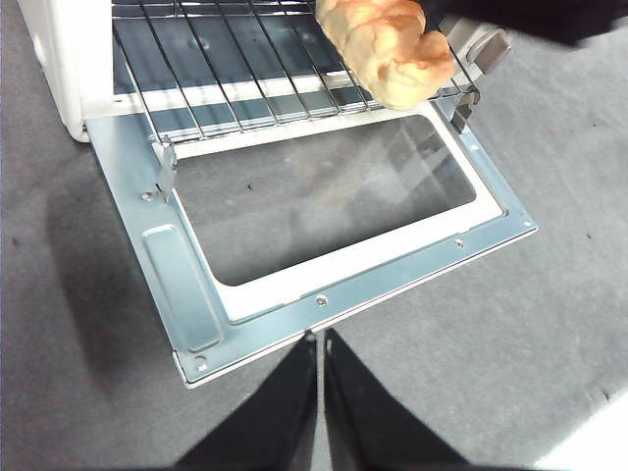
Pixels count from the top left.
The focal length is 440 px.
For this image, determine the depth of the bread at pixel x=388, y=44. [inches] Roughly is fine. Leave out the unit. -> 11
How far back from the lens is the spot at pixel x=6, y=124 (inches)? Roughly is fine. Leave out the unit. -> 11
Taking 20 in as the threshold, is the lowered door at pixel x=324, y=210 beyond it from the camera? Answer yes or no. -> no
